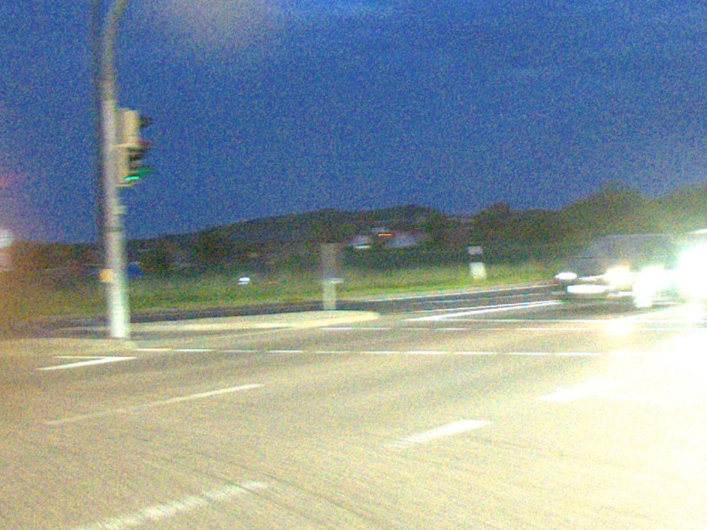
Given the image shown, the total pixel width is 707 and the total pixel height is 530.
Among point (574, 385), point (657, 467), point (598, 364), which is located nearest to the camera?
point (657, 467)

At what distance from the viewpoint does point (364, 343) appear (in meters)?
19.2

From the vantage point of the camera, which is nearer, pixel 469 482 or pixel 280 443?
pixel 469 482

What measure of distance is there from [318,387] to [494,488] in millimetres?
6008

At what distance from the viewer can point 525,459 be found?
9.03 metres

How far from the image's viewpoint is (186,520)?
760cm

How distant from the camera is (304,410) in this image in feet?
40.5

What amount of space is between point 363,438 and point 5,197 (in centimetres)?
2926

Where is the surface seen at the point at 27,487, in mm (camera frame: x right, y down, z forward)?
(-2130, 1396, 8866)

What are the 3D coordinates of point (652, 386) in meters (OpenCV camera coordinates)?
(3.02, 1.18, 13.02)

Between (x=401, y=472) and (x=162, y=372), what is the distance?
768 cm

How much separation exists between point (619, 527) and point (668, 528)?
0.26 metres

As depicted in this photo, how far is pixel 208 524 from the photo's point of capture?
7.42 m

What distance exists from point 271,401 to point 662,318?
37.3ft

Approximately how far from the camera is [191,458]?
9.81 metres

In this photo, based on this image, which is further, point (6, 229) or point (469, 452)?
point (6, 229)

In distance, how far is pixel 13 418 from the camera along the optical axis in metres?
12.5

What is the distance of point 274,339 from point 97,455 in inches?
411

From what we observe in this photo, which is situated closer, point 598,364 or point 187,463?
point 187,463

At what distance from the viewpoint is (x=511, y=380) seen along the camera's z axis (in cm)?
1430

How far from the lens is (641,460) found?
29.1 ft

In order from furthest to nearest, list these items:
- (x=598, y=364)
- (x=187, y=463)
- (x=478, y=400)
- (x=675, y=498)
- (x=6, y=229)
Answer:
(x=6, y=229) > (x=598, y=364) > (x=478, y=400) > (x=187, y=463) > (x=675, y=498)

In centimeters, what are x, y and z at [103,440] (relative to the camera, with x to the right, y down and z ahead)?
(-204, 137, 1097)
